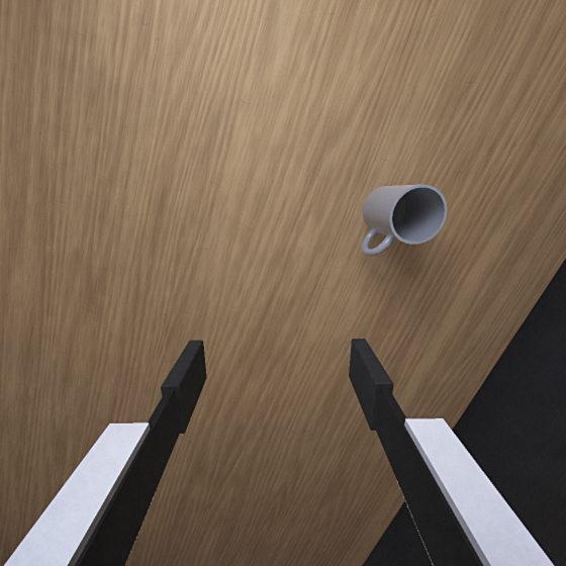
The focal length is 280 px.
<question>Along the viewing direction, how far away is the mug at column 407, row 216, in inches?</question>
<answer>15.9 in</answer>
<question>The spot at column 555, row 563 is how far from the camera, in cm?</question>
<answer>49.3 cm</answer>
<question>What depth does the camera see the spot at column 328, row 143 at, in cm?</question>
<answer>38.2 cm</answer>
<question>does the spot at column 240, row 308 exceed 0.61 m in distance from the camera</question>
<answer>nope</answer>
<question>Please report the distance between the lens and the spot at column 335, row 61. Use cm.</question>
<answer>35.3 cm</answer>
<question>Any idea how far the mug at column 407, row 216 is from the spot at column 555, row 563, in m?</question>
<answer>0.669 m</answer>
